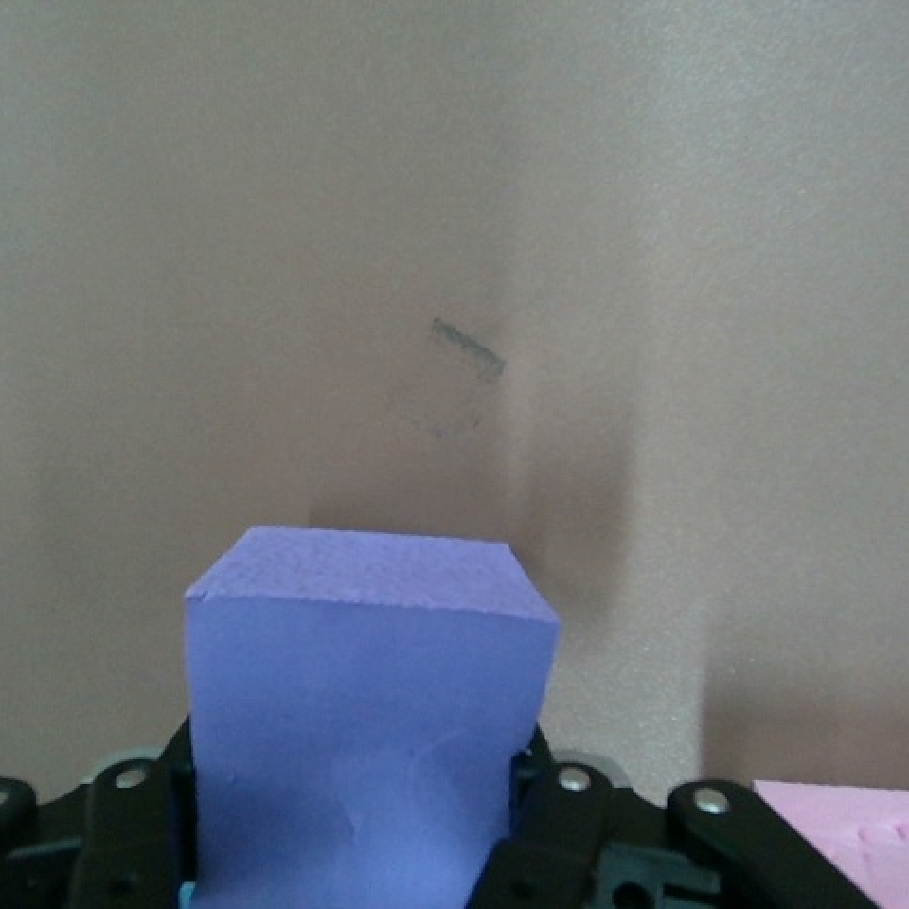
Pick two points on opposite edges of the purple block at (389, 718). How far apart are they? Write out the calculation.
Real size ≈ 5.5 cm
Opposite edges: (192, 718), (534, 718)
Apparent size = 534 - 192 = 342 px
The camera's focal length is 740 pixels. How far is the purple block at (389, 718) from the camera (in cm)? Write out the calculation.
Distance = focal length * real size / apparent size = 740 * 5.5 / 342 = 11.9 cm
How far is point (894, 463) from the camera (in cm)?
16.0
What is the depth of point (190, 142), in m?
0.176
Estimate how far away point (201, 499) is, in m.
0.184
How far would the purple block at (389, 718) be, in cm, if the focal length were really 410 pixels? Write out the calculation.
Distance = focal length * real size / apparent size = 410 * 5.5 / 342 = 6.6 cm
